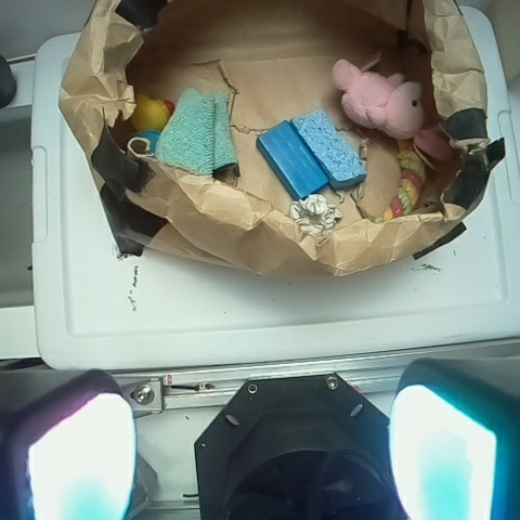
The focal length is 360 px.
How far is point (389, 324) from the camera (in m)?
0.289
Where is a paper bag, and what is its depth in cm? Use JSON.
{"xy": [265, 53], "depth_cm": 30.5}
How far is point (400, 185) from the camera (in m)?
0.282
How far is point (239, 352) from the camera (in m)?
0.288
